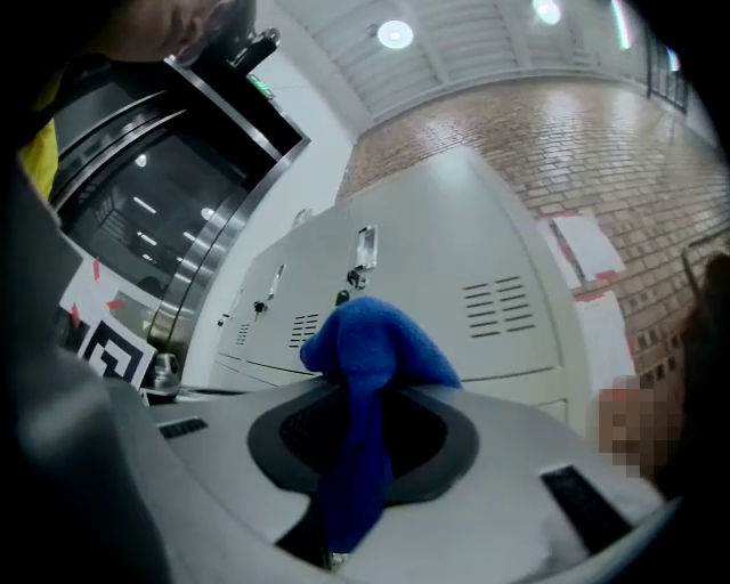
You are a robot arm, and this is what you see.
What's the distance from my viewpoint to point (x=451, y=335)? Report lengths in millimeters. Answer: 164
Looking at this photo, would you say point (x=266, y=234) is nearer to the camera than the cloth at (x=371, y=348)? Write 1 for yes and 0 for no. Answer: 0
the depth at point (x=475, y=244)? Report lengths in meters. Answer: 0.192
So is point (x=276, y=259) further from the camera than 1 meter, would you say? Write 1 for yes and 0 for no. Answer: 0
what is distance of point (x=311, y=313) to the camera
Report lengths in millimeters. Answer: 295
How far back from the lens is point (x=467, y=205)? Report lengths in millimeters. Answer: 222
